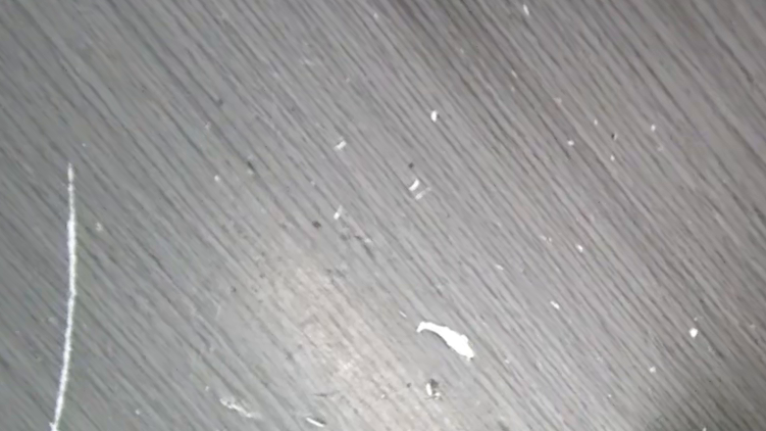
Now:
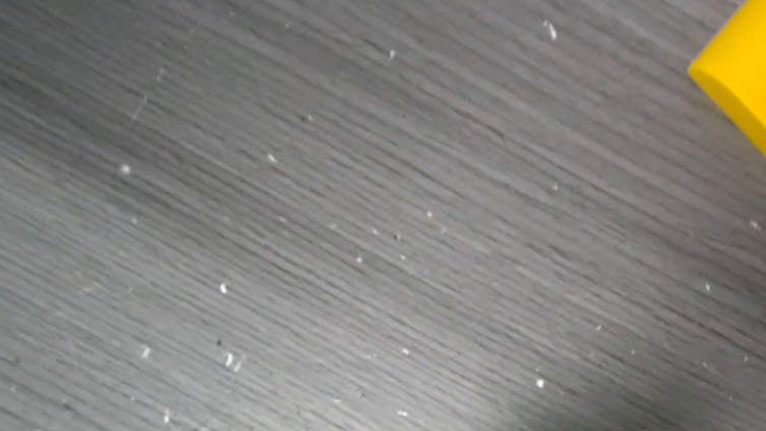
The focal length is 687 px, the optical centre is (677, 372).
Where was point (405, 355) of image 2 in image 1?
[579, 252]
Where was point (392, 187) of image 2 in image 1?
[628, 86]
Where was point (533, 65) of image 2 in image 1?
out of view
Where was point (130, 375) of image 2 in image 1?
[318, 159]
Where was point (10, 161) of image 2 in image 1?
out of view
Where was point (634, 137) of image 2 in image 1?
out of view
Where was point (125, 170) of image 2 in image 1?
out of view
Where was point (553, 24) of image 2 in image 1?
out of view
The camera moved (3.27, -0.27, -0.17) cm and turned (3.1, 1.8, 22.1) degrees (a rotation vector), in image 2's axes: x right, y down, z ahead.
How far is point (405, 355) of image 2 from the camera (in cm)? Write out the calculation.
In image 1: (579, 252)
Lens distortion: small, but non-square pixels can throw off triangulation
Depth ≈ 17.8 cm
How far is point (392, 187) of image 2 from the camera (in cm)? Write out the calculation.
In image 1: (628, 86)
Lens distortion: small, but non-square pixels can throw off triangulation
Depth ≈ 17.4 cm
